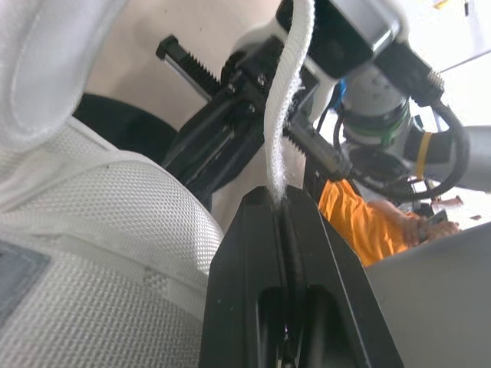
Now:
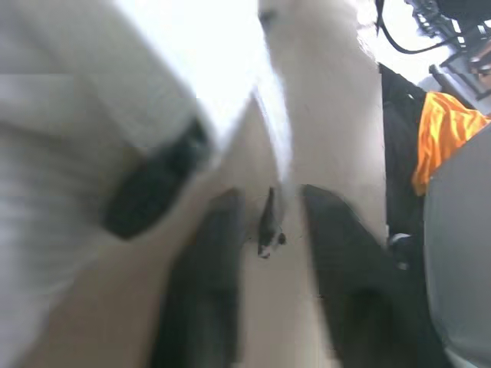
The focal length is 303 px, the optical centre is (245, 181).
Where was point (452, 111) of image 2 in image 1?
[345, 192]
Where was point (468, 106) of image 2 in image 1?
[356, 190]
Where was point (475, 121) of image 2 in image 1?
[359, 205]
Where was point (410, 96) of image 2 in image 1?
[317, 171]
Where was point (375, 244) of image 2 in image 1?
on the gripper
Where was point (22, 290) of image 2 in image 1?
out of view
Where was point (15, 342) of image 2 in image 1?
out of view
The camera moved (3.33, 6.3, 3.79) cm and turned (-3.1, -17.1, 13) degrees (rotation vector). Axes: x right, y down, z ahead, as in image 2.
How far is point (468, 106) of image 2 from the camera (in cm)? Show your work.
Match in image 1: (356, 190)
Lens distortion: small
Corrected for the turn = (356, 190) rotated by (3.1, 17.1, -13) degrees = (472, 132)
Shift in y = 132 − 106 = 26 px
Pixels from centre = 132 − 181 = -49 px
Depth = (focal length × move down − pixels from centre × move ahead) ÷ shift = (303 × 6.3 − (-49) × 3.79) ÷ 26 = (1908.9 − (-185.71)) ÷ 26 = 2094.61 ÷ 26 = 80.6 cm
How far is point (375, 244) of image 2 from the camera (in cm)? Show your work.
Match in image 1: it moves with the camera, so can't triangulate
Estimated depth ≈ 6.8 cm
